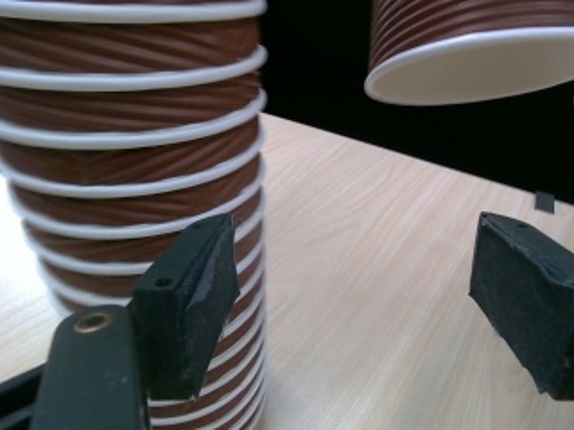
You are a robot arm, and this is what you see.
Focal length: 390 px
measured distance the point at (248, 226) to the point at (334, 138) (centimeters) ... 45
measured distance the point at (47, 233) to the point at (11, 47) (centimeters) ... 5
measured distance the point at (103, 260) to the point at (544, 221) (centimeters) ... 42
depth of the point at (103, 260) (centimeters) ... 12
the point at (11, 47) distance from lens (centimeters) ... 9
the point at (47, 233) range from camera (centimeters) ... 12
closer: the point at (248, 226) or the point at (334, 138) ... point at (248, 226)
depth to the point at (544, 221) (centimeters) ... 39
